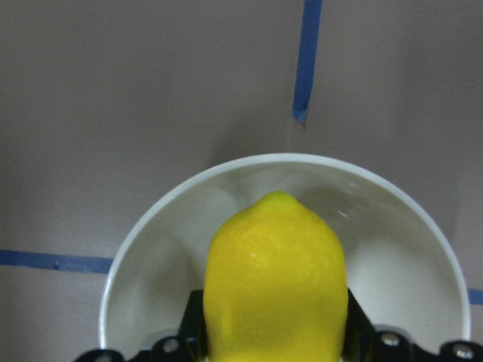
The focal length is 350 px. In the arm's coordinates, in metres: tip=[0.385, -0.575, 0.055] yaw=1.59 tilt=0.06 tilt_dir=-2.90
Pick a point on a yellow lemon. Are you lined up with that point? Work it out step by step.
Yellow lemon: at (277, 286)
Spot straight below the gripper: (269, 308)
Gap right in the picture ≈ 0.002 m
Gap up in the picture ≈ 0.023 m
Picture right, in the arm's axes = (cos(yaw), sin(yaw)) = (cos(1.59), sin(1.59)) = (-0.019, 1.000)
Picture up, in the arm's axes = (-sin(yaw), cos(yaw)) = (-1.000, -0.019)
Move = gap right × picture right + gap up × picture up = 0.002 × (-0.019, 1.000) + 0.023 × (-1.000, -0.019) = (-0.023, 0.002) m
New position = tip + move = (0.385, -0.575) + (-0.023, 0.002) = (0.362, -0.573) m
Length of the move = √((-0.023)² + 0.002²) = 0.023 m
Lined up (within 0.02 m)? 0.023 ≥ 0.02, so no
